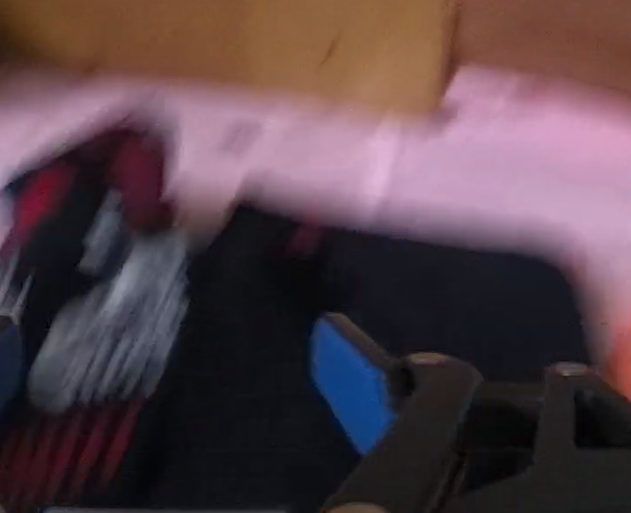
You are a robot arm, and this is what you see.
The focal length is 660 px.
What's the depth of pixel column 599, row 69 in this frame?
(A) 23.9 centimeters
(B) 48.8 centimeters
=> B
What's the depth of pixel column 169, row 10 in this frame?
(A) 49.4 centimeters
(B) 85.5 centimeters
=> A
What's the depth of pixel column 269, row 24 in this frame?
(A) 94.7 centimeters
(B) 49.7 centimeters
=> B
What's the depth of pixel column 237, row 94 in this frame?
(A) 24.6 centimeters
(B) 114.3 centimeters
(C) 53.0 centimeters
=> C
What's the depth of pixel column 629, row 18 in this frame?
(A) 117.9 centimeters
(B) 46.5 centimeters
(C) 29.2 centimeters
(D) 74.0 centimeters
=> B
What's the depth of pixel column 351, row 92 in this frame?
(A) 29.3 centimeters
(B) 51.8 centimeters
=> B
How far into the scene is pixel column 455, row 405, counting from the camera?
(A) 4.4 centimeters
(B) 8.7 centimeters
=> B
